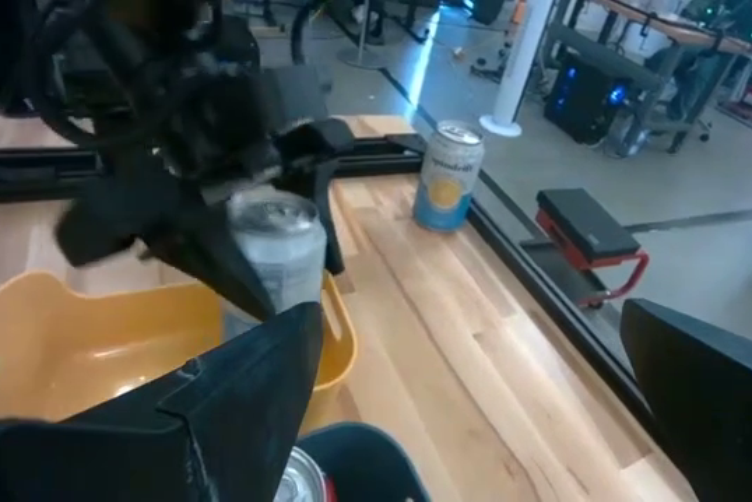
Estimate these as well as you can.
Operator: To find the yellow tray @ 84,347 in a copy of this photo rotated 180 degrees, should you look on the left or right?
Robot: right
Operator: Does the pale blue-white can @ 453,157 fail to be nearer the camera than the silver can @ 280,235?
Robot: yes
Operator: To touch the pale blue-white can @ 453,157 and then the silver can @ 280,235, should the gripper travel to the left or right?
Robot: left
Operator: If someone named the wrong side of the silver can @ 280,235 for the pale blue-white can @ 453,157 from the camera's view, which side would a correction say: left or right?
Robot: right
